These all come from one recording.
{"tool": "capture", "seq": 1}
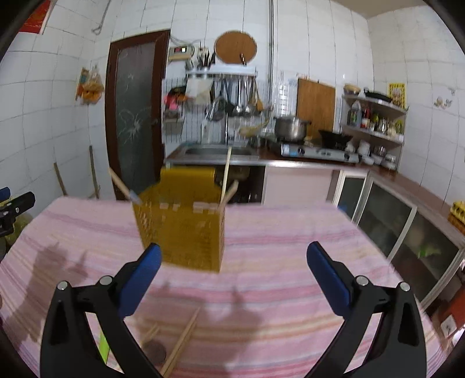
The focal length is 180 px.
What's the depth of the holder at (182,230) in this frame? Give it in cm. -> 27.4
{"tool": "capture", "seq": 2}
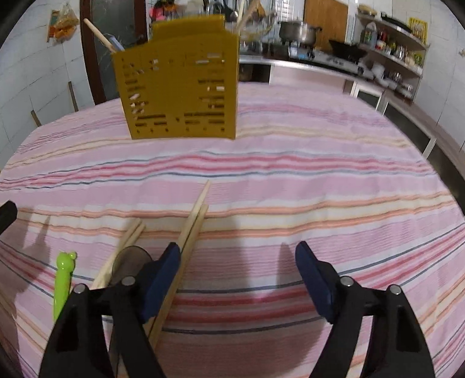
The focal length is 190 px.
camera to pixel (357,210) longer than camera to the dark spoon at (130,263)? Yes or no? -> Yes
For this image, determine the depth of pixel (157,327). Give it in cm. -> 8.8
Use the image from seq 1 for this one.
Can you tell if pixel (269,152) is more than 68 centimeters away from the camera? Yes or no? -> Yes
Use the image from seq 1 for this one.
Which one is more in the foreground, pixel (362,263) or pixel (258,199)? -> pixel (362,263)
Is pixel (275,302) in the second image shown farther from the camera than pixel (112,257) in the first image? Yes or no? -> No
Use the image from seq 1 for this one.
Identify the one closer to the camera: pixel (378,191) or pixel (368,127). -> pixel (378,191)
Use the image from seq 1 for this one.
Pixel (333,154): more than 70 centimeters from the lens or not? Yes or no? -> Yes
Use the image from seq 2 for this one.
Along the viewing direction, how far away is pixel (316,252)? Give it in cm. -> 12.5
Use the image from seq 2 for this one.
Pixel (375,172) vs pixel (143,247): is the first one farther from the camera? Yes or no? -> Yes
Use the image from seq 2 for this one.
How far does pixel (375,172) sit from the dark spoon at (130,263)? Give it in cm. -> 27.3
